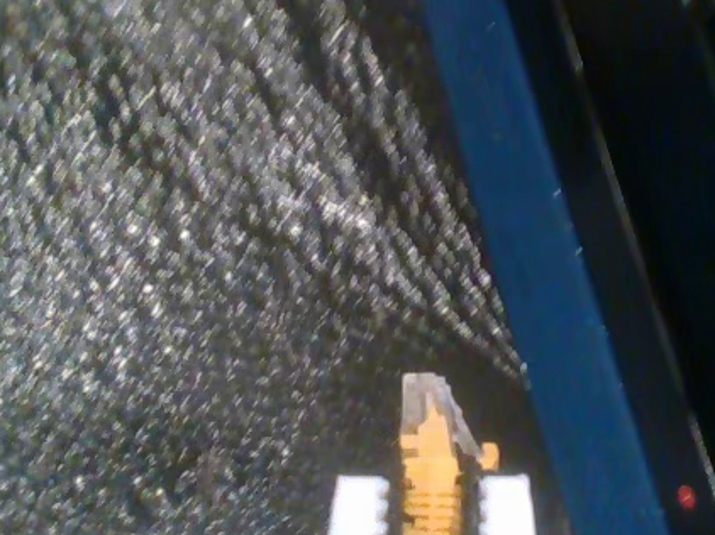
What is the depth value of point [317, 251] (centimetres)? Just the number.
43.9

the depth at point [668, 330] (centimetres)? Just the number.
52.7

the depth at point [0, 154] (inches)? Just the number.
15.9

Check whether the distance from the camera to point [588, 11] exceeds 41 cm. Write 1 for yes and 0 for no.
1

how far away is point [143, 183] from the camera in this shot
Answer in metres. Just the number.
0.420

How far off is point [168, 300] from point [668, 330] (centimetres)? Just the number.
26.3

